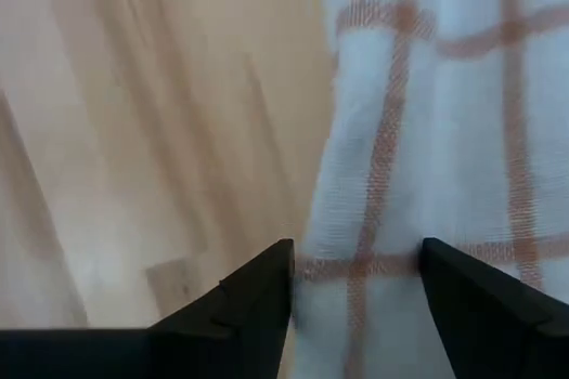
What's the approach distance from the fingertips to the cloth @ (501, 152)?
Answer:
20 mm
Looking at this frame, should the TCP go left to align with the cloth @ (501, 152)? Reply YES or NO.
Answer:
NO
